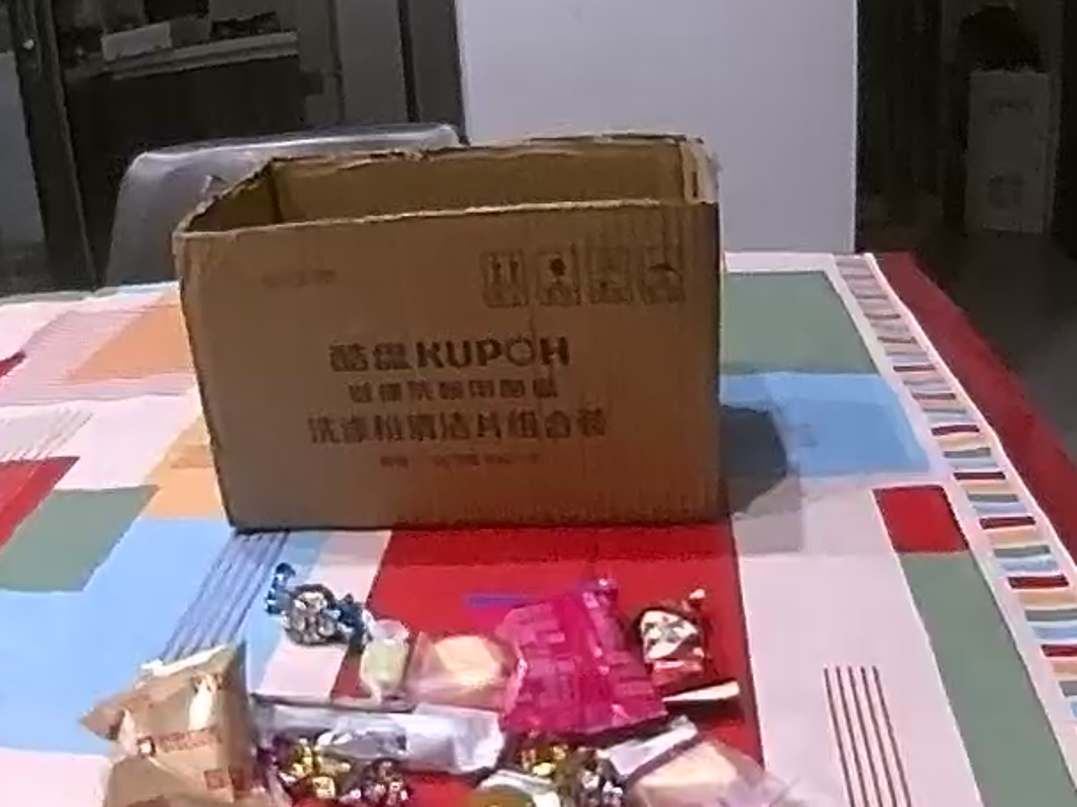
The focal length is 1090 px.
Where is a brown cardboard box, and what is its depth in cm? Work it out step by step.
Pixel: (469, 333)
Opposite edges: (192, 341), (719, 326)
Size in pixels = √((719 - 192)² + (341 - 326)²) = 527 px
Physical size ≈ 22.8 cm
Distance from the camera = focal length · physical size / size in pixels = 1090 · 22.8 / 527 = 47.2 cm
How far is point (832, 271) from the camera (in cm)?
82.4
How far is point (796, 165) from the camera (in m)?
1.568
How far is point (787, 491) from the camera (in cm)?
51.5
